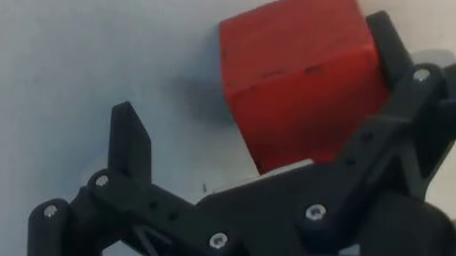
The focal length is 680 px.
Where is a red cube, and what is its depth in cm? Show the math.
Location: (301, 71)
Endpoints: (228, 107), (377, 52)
Apparent size = √((377 − 228)² + (107 − 52)²) = 159 px
Physical size ≈ 4.8 cm
Depth = focal length × physical size ÷ apparent size = 680 × 4.8 ÷ 159 = 20.5 cm
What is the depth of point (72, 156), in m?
0.300
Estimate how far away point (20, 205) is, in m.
0.320
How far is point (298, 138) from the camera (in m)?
0.225
